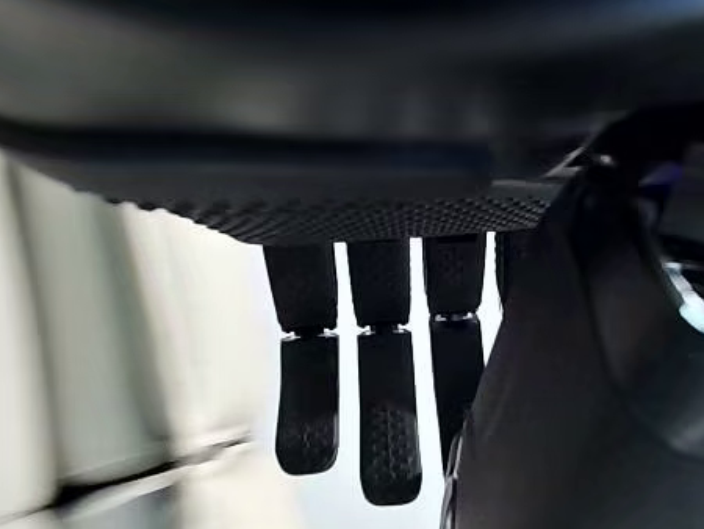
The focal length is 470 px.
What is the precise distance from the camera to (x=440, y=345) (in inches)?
5.52

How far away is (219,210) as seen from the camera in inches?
3.32

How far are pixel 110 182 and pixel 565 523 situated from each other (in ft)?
0.254

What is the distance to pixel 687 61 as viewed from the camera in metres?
0.044

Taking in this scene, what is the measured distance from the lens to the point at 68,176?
0.072m

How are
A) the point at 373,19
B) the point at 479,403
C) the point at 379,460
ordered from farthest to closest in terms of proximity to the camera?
the point at 379,460 → the point at 479,403 → the point at 373,19

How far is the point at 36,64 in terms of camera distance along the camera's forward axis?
59mm

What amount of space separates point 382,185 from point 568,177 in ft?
0.087

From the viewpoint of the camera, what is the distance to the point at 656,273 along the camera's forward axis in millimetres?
45

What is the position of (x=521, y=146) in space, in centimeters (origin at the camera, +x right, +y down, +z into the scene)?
(2.2, -1.5, 5.9)

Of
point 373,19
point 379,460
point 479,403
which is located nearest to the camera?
point 373,19

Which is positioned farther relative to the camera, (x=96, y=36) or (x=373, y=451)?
(x=373, y=451)

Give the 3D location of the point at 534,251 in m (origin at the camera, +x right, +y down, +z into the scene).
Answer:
(0.025, -0.002, 0.064)

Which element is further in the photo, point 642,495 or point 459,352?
point 459,352

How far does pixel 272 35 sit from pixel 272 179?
0.022 m

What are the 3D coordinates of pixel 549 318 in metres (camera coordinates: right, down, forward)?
(0.026, 0.007, 0.059)

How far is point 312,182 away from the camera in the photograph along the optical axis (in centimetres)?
7.1

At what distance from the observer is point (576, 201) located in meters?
0.057

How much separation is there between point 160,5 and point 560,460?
0.068m

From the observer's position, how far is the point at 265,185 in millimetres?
73

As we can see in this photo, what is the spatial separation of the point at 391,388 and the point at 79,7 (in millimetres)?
114

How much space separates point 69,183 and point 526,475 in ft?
0.252

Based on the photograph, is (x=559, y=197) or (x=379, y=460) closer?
(x=559, y=197)
